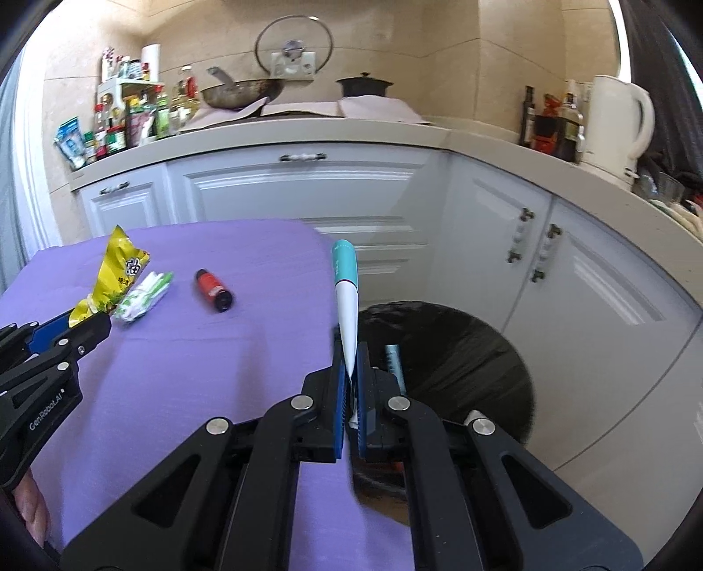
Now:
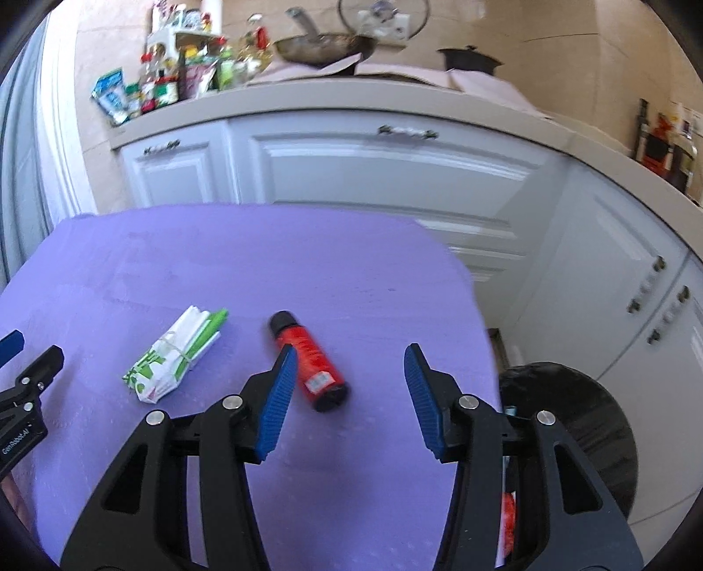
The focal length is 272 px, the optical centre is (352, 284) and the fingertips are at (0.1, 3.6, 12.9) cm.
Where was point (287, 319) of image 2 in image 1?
[203, 272]
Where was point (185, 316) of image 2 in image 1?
[148, 276]
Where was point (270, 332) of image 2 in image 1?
[195, 284]
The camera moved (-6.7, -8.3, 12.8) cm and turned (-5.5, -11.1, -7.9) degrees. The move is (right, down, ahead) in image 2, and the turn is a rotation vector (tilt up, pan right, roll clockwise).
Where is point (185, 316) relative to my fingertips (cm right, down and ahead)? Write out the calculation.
Match in image 1: (148, 276)
Lens distortion: too large to triangulate
Estimated depth ~ 15.8 cm
Right of the camera ~ -11.3 cm
Down from the camera ~ 2.2 cm
From the fingertips = (right, down, depth) - fingertips = (-11.3, 2.2, 15.8) - (0.1, 3.6, 12.9) = (-11.4, -1.4, 2.9) cm
If I closed now, would that point be between the fingertips? no
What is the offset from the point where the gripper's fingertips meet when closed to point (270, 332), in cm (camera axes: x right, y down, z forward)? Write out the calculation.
Match in image 1: (195, 284)
Lens distortion: significant, but it mostly cancels in the depth
Corrected for the turn = (195, 284) rotated by (5.5, 11.1, 7.9) degrees = (261, 242)
Disparity in y = 242 - 332 = -90 px
Pixels from centre = 242 - 284 = -42 px
Depth = (focal length * move down - pixels from centre * move ahead) / disparity = (272 * (-8.3) - (-42) * 12.8) / (-90) = (-2257.6 - (-537.6)) / (-90) = -1720 / (-90) = 19.1 cm
Right of the camera ~ -6.0 cm
Down from the camera ~ 3.6 cm
From the fingertips = (right, down, depth) - fingertips = (-6.0, 3.6, 19.1) - (0.1, 3.6, 12.9) = (-6.1, 0.0, 6.2) cm
If I closed now, would that point be between the fingertips? no
